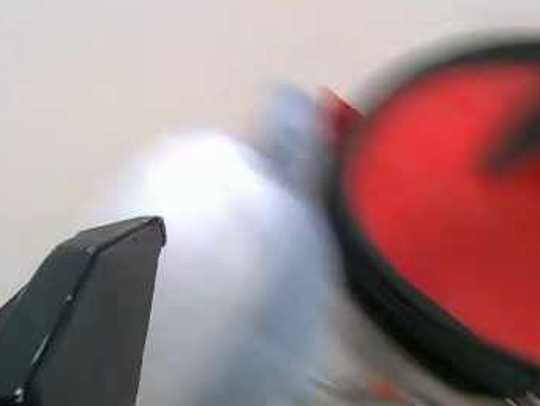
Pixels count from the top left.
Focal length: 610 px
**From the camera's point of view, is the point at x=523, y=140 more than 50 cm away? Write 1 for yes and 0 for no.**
0

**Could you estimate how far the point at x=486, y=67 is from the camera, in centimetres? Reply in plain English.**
The distance between the lens and the point at x=486, y=67 is 25.7 cm.

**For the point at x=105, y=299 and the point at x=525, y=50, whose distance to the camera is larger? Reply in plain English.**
As for the point at x=105, y=299 and the point at x=525, y=50, the farther away is the point at x=525, y=50.

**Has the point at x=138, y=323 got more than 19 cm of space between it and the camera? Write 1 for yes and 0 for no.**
0

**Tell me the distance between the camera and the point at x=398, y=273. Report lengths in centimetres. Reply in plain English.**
The z-distance from the camera to the point at x=398, y=273 is 19.2 cm.

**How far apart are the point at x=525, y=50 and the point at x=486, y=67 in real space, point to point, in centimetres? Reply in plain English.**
distance from the point at x=525, y=50 to the point at x=486, y=67 is roughly 2.0 cm

